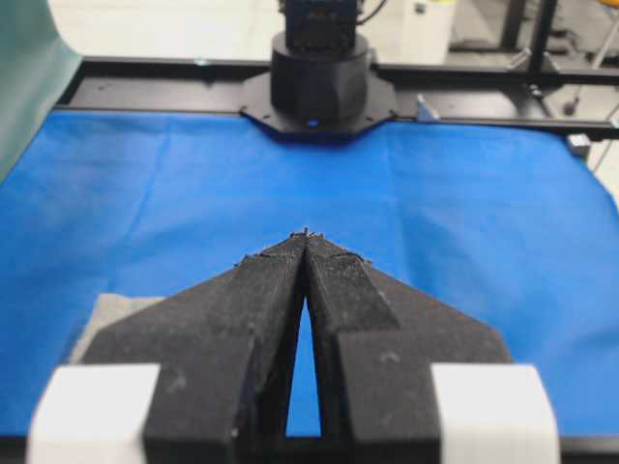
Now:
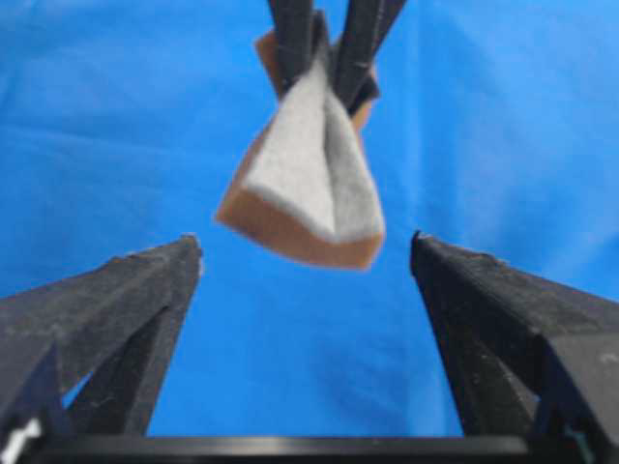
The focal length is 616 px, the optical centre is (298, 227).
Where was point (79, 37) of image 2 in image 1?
[142, 239]
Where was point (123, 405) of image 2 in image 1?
on the gripper
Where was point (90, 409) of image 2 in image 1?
on the gripper
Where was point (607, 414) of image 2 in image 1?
on the gripper
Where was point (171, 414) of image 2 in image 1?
out of view
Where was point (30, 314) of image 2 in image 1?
on the gripper
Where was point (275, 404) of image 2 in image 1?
out of view
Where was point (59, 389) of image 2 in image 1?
on the gripper
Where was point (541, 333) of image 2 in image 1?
on the gripper
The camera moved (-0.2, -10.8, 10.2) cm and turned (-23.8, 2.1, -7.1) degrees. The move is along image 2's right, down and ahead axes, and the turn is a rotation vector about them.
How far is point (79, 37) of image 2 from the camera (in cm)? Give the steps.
Match in image 1: (142, 239)
Lens distortion: small
With the camera's turn undone = (142, 239) rotated by (23.8, -2.1, 7.1) degrees = (119, -55)
Disparity in y = -55 - 37 = -92 px
Pixels from centre = -55 - 227 = -282 px
Depth = (focal length * move down - pixels from centre * move ahead) / disparity = (616 * (-10.8) - (-282) * 10.2) / (-92) = (-6652.8 - (-2876.4)) / (-92) = -3776.4 / (-92) = 41.0 cm
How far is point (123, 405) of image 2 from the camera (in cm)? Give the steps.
Match in image 1: it moves with the camera, so can't triangulate
Estimated depth ≈ 12.7 cm
